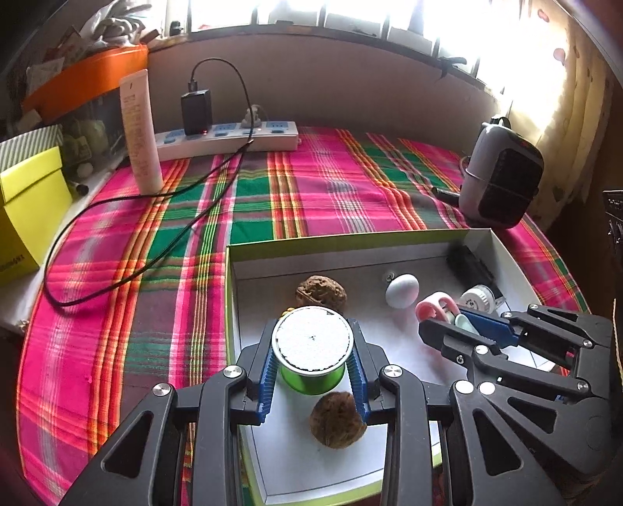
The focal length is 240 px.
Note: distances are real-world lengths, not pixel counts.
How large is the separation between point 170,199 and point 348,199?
0.637ft

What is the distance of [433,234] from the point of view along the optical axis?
0.177m

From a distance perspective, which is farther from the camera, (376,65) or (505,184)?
(376,65)

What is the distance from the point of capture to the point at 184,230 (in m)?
0.185

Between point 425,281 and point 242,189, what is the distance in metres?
0.201

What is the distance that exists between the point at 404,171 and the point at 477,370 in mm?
304

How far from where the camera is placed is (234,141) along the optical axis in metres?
0.291

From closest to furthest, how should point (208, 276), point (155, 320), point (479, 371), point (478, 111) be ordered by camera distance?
point (479, 371) < point (155, 320) < point (208, 276) < point (478, 111)

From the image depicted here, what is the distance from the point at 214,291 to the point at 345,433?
0.123 metres

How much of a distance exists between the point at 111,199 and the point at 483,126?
1.485ft

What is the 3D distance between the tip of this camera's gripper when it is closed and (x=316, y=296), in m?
0.017

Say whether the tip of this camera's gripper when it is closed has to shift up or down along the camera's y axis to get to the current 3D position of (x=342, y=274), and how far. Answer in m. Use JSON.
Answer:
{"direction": "up", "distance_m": 0.027}

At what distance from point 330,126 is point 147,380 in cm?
53.9

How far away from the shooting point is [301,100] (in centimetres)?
41.8

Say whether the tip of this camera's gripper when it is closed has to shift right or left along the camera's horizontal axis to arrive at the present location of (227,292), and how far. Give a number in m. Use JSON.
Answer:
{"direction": "left", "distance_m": 0.044}

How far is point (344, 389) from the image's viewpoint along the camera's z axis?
0.124 meters

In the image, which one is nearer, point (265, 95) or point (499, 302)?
point (499, 302)

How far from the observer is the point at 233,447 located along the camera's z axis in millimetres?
50

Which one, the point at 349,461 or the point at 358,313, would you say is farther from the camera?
the point at 358,313

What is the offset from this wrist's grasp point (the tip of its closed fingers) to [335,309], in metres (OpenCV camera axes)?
(0.014, -0.009, 0.005)

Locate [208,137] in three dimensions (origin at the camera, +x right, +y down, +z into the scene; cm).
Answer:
(-14.6, -18.1, 28.5)

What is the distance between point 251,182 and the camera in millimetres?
251

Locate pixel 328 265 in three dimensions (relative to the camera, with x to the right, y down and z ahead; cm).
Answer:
(1.3, 0.1, 17.3)

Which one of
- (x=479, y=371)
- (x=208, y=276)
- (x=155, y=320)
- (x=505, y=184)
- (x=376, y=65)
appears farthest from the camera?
(x=376, y=65)

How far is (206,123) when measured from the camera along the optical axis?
0.941 ft

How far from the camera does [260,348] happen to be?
0.093m

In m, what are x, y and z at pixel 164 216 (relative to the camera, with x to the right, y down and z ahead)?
(-0.147, -0.048, 0.205)
